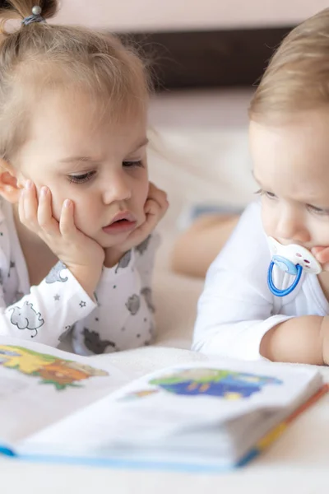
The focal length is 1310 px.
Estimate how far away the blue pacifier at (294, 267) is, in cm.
93.6
